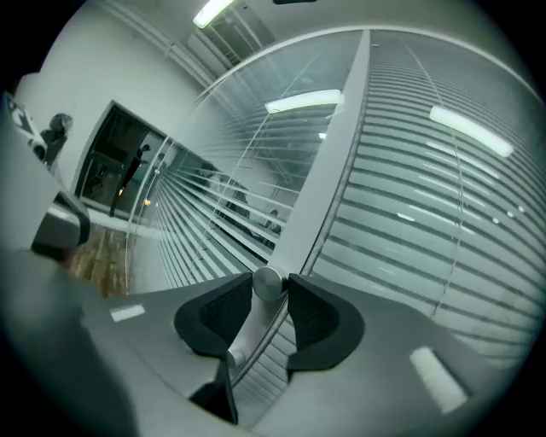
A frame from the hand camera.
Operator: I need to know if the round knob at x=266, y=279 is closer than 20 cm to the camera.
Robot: Yes
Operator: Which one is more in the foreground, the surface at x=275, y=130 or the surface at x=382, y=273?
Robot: The surface at x=382, y=273
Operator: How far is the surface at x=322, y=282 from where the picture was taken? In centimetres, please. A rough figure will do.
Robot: About 7 cm
